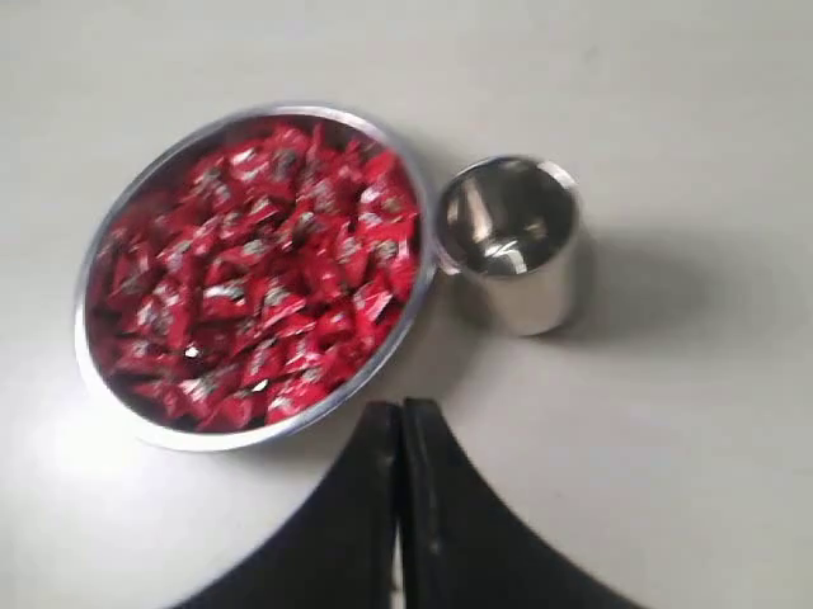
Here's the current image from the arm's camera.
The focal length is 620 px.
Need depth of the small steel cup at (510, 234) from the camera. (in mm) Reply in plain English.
From the viewpoint of this photo, the small steel cup at (510, 234) is 322 mm away.

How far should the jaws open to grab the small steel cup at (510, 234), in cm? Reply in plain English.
From the image, the width of the small steel cup at (510, 234) is estimated at 6.5 cm.

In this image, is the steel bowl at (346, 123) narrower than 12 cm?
nope

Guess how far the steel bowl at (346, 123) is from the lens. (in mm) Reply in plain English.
Along the camera's viewing axis, the steel bowl at (346, 123) is 395 mm out.

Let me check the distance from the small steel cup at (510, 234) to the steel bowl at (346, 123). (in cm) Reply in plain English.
The 3D distance between the small steel cup at (510, 234) and the steel bowl at (346, 123) comes to 13.8 cm.

